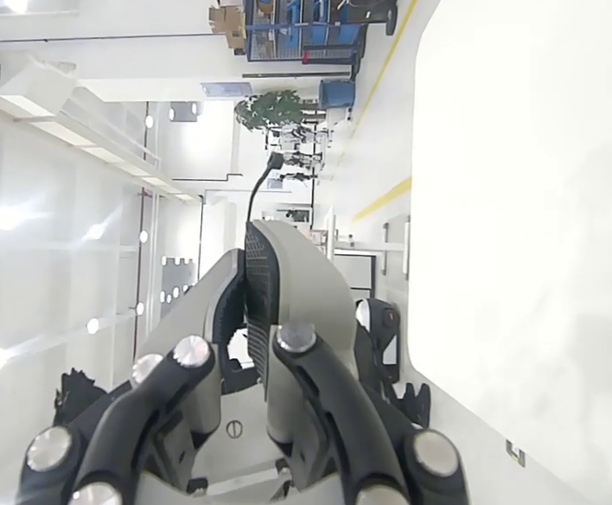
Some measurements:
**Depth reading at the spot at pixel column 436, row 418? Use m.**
2.52

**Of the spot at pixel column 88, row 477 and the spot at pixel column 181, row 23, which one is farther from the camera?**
spot at pixel column 181, row 23

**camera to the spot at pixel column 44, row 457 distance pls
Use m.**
0.06

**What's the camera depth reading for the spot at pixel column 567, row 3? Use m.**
0.35

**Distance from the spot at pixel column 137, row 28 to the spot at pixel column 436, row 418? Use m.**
5.27

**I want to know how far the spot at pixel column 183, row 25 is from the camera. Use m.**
4.55

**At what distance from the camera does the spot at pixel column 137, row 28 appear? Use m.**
4.54

